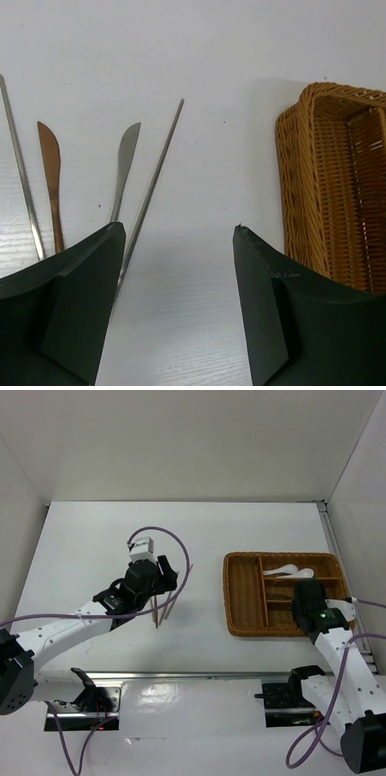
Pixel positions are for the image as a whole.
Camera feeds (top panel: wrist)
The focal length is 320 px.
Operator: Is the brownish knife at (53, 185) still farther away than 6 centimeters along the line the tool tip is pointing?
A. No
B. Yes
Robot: B.
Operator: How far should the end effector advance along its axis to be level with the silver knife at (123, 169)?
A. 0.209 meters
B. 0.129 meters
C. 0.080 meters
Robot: B.
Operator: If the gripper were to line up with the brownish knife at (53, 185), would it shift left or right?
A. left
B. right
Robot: A.
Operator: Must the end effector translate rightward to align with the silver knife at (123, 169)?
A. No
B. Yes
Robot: A.
